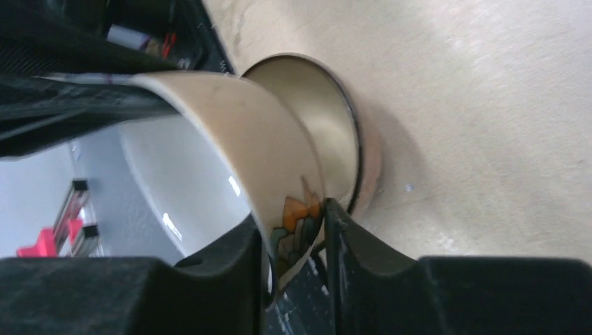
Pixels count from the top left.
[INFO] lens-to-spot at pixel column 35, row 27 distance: 9.1 cm
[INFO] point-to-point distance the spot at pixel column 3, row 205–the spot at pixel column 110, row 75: 76.9 cm
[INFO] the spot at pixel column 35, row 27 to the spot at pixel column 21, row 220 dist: 79.1 cm
